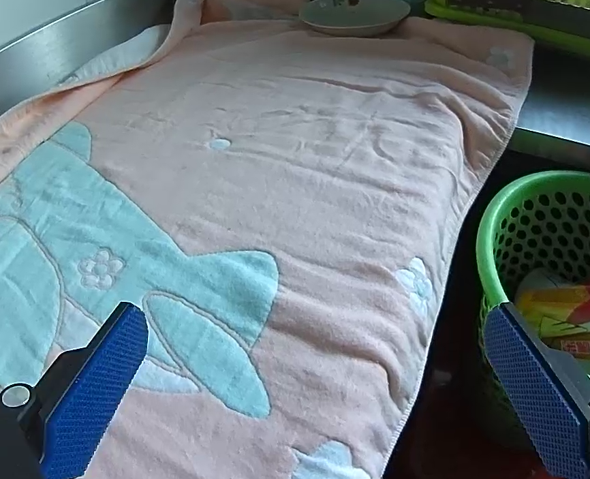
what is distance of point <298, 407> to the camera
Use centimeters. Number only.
21.0

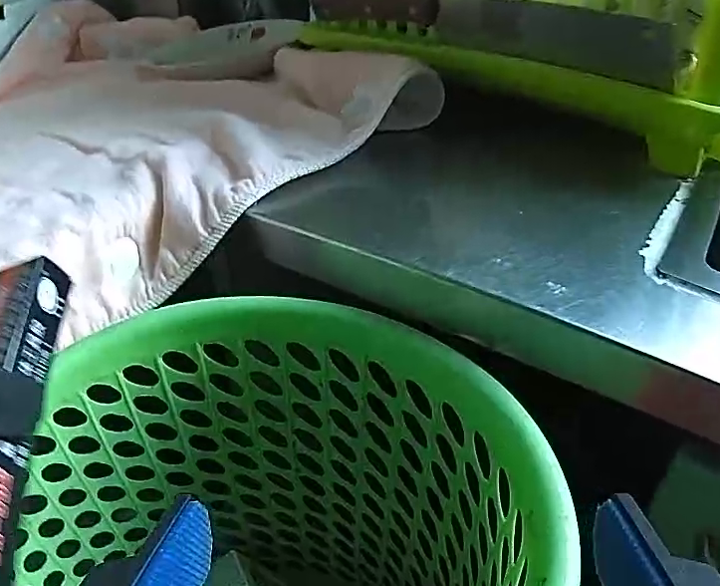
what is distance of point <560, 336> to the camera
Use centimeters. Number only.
26.5

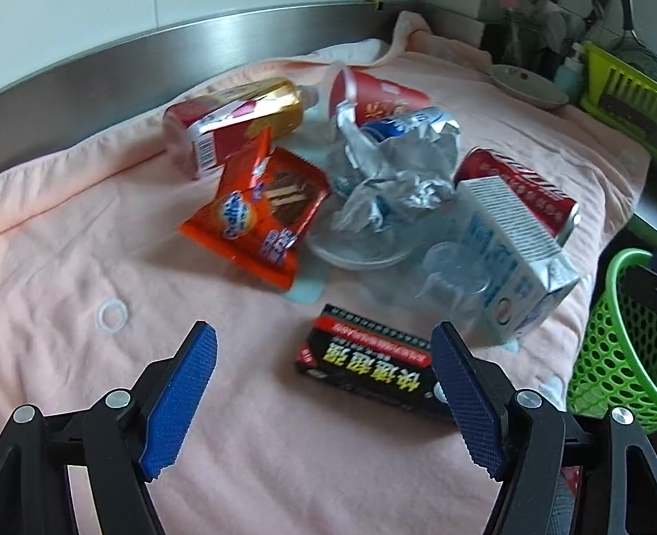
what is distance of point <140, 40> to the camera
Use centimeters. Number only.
30.8

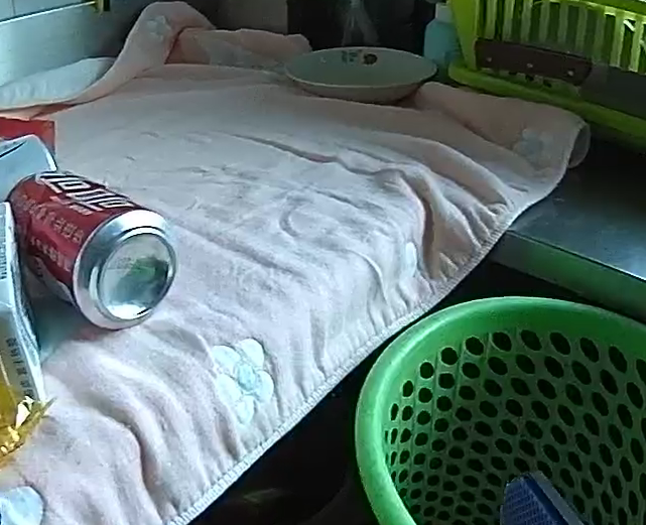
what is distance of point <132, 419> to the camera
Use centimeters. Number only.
25.9

